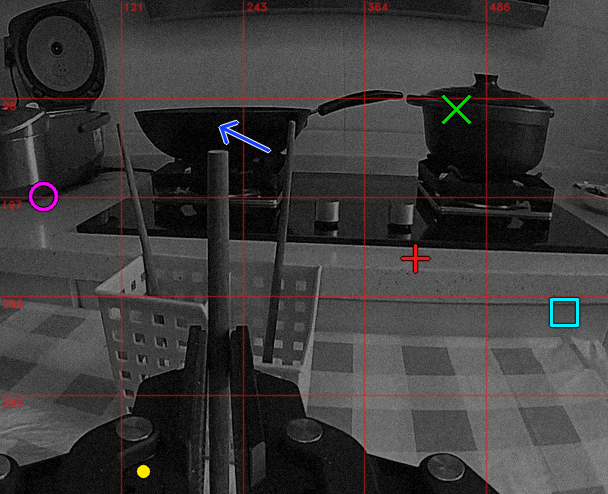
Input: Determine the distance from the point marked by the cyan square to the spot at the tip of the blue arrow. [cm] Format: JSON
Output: {"result_cm": 54.8}
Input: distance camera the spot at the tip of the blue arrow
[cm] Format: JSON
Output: {"result_cm": 65.6}
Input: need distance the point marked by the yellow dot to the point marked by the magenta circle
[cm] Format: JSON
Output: {"result_cm": 88.0}
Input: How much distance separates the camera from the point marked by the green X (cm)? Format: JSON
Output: {"result_cm": 65.5}
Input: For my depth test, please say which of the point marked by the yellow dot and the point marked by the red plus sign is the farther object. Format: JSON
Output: {"result": "point marked by the red plus sign"}
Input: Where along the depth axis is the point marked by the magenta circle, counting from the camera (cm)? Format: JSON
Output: {"result_cm": 78.8}
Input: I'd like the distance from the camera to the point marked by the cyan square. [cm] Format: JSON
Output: {"result_cm": 50.6}
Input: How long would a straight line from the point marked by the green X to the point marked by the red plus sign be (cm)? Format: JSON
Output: {"result_cm": 28.2}
